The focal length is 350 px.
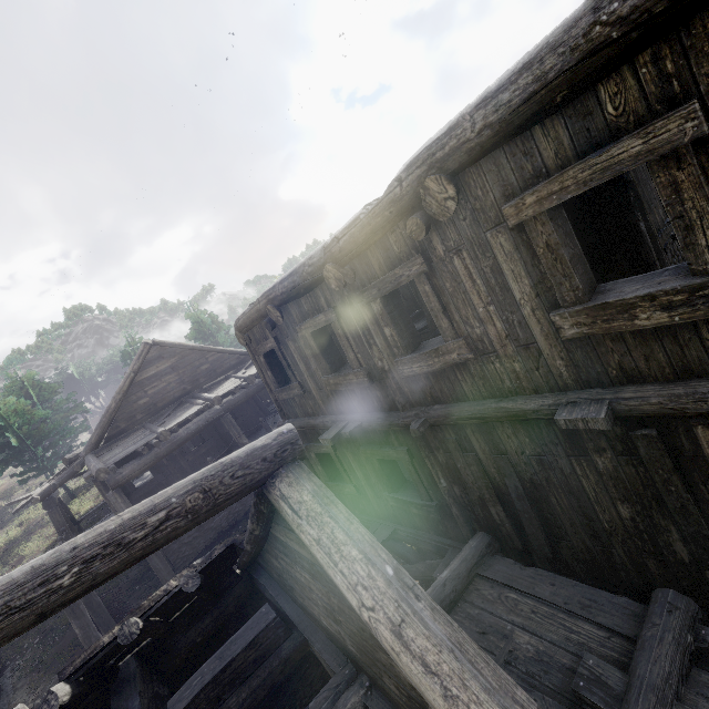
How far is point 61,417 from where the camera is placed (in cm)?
3591

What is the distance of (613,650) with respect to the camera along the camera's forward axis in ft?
11.2

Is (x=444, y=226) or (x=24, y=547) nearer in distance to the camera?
(x=444, y=226)

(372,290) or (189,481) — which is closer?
(189,481)

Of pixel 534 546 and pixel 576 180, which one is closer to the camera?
pixel 576 180

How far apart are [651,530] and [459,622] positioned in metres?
2.41

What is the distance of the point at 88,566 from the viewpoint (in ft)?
9.25

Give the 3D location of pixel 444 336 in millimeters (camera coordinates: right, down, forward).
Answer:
(1135, -230, 4457)

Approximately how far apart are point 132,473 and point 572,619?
1355 centimetres

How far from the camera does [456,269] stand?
3.96 m

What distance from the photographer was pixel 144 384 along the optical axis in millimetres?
15617

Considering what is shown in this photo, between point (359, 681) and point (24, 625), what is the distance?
3.20 m

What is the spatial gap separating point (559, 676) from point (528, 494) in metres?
1.83

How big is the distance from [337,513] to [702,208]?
361 cm

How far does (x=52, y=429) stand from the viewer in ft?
88.1

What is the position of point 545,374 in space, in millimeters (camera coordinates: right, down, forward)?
(2053, 220, 3809)

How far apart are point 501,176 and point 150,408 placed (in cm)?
1659

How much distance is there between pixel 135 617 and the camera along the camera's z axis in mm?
5027

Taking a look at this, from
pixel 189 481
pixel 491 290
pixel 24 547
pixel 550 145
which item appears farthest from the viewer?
pixel 24 547

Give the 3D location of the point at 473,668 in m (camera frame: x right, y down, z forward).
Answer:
(0.75, 1.98, 2.23)

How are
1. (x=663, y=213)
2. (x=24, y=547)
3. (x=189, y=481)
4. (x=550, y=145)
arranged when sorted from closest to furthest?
1. (x=550, y=145)
2. (x=189, y=481)
3. (x=663, y=213)
4. (x=24, y=547)

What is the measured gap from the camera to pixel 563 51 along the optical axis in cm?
253

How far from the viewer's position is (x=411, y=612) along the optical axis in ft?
8.30
